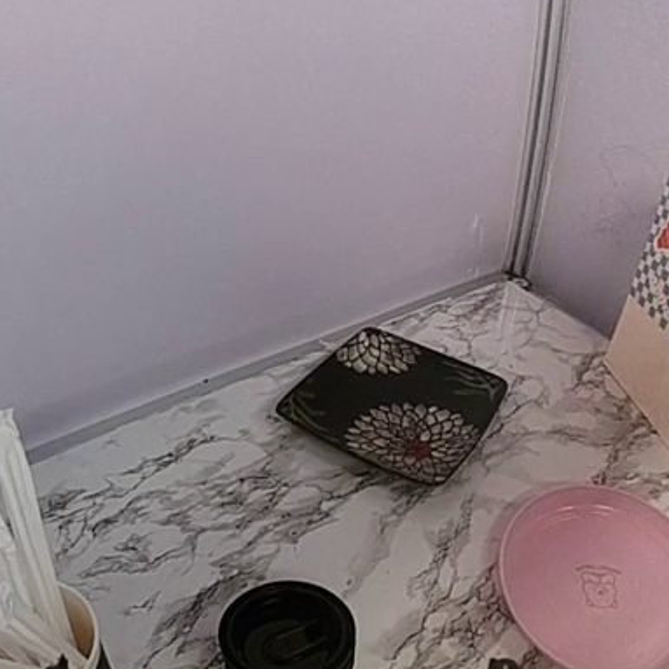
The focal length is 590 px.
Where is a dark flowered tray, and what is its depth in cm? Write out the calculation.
Location: (393, 402)
Opposite edges: (315, 370), (479, 438)
Size in the image = sqrt((479 - 315)**2 + (438 - 370)**2) = 178 px
Real size ~ 19.2 cm
Distance from the camera = focal length * real size / size in the image = 590 * 19.2 / 178 = 63.6 cm
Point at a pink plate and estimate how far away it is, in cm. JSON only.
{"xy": [603, 580], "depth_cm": 43.5}
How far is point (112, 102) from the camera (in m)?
0.46
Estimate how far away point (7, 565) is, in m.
0.29
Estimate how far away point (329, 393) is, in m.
0.63
